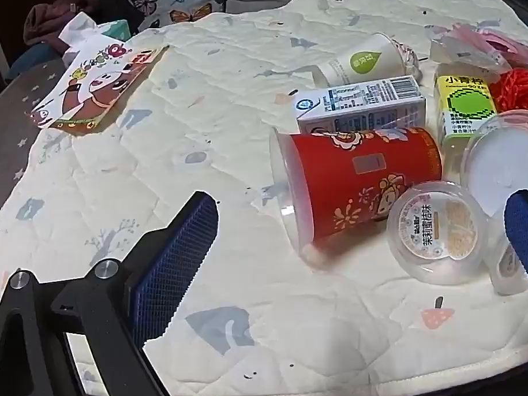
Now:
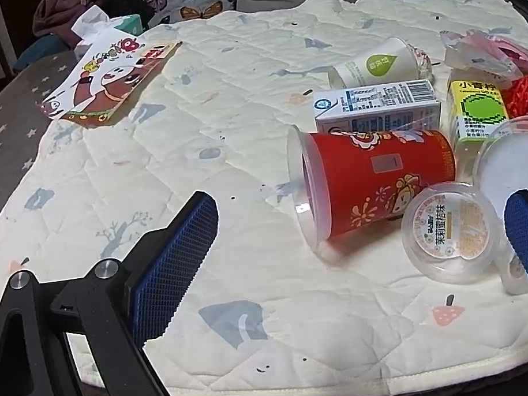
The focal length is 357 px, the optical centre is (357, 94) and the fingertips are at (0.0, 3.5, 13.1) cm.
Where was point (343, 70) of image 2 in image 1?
[327, 69]
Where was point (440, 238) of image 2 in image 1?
[427, 239]
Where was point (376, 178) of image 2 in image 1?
[358, 179]
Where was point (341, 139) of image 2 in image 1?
[322, 140]
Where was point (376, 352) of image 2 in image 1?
[364, 357]
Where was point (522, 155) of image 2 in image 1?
[512, 150]
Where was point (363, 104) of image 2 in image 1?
[345, 103]
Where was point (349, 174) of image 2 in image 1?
[331, 175]
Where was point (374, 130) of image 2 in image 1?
[357, 130]
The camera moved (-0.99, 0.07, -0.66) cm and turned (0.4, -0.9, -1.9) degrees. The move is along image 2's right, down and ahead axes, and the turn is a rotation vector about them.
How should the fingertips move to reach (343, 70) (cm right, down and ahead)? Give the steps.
In image 1: (327, 69)
Lens distortion: small
With the camera's turn undone = (327, 69) rotated by (-0.4, 0.9, 1.9) degrees = (333, 71)
Disparity in x = 333 − 343 = -10 px
Pixels from centre = 333 − 357 = -24 px
Depth = (focal length × move right − pixels from centre × move ahead) ÷ disparity = (357 × (-0.99) − (-24) × (-0.66)) ÷ (-10) = (-353.43 − 15.84) ÷ (-10) = -369.27 ÷ (-10) = 36.9 cm
Right of the camera = (x − centre x) × depth ÷ focal length = (343 − 357) × 36.9 ÷ 357 = -1.4 cm
Down from the camera = (y − centre y) × depth ÷ focal length = (70 − 94) × 36.9 ÷ 357 = -2.5 cm
Offset = (right, down, depth) − fingertips = (-1.4, -2.5, 36.9) − (0.0, 3.5, 13.1) = (-1.4, -6.0, 23.8) cm
Would closing now pinch that exact spot? no
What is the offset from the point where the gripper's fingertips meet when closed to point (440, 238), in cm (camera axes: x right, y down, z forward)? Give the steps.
In image 1: (427, 239)
Lens distortion: too large to triangulate
Estimated depth ≈ 23.2 cm
Right of the camera ≈ 5.9 cm
Down from the camera ≈ 10.2 cm
Offset = (right, down, depth) − fingertips = (5.9, 10.2, 23.2) − (0.0, 3.5, 13.1) = (5.9, 6.7, 10.1) cm
Would closing now pinch that exact spot? no
